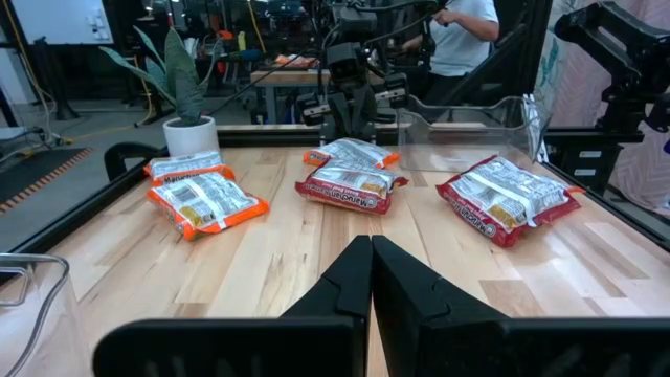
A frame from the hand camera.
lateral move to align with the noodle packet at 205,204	Left 192mm.
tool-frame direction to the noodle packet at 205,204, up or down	Down.
